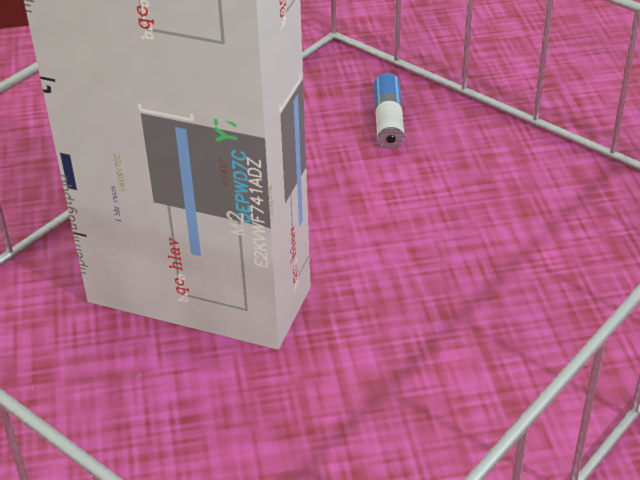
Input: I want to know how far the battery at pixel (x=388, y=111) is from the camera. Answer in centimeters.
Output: 63.3 centimeters
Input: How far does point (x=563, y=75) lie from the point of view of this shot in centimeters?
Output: 67.9 centimeters
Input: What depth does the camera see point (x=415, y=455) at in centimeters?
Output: 48.3 centimeters
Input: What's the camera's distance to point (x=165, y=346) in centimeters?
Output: 53.0 centimeters
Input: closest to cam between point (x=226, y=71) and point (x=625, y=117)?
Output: Point (x=226, y=71)
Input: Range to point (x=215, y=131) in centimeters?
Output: 45.5 centimeters
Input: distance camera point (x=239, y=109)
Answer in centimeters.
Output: 44.4 centimeters
